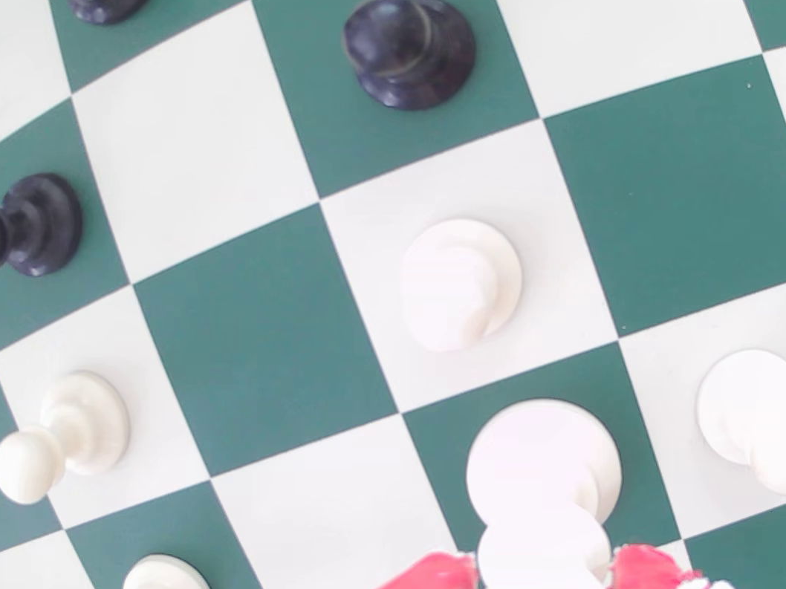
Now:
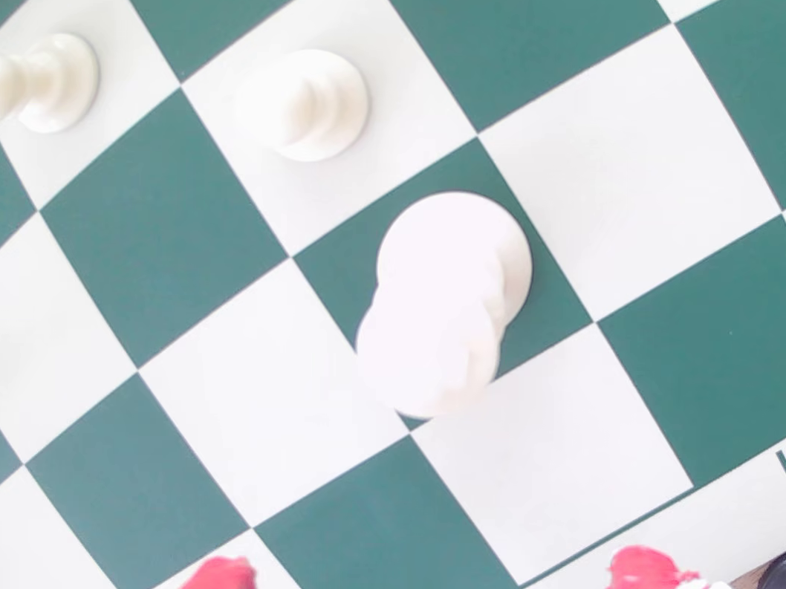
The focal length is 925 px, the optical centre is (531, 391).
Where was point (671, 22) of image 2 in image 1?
out of view
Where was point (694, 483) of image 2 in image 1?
out of view
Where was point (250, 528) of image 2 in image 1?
out of view
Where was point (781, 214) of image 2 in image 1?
out of view
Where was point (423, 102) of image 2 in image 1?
out of view
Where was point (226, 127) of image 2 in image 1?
[655, 398]
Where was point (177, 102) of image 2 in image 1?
[609, 354]
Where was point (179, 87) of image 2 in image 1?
[615, 339]
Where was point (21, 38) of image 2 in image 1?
[416, 198]
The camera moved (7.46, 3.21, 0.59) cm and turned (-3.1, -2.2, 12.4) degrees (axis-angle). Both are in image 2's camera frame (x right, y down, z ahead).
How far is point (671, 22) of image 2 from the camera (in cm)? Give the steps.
In image 1: out of view, so can't triangulate
Depth ≈ 13.5 cm
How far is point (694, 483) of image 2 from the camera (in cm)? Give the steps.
In image 1: out of view, so can't triangulate
Depth ≈ 16.0 cm
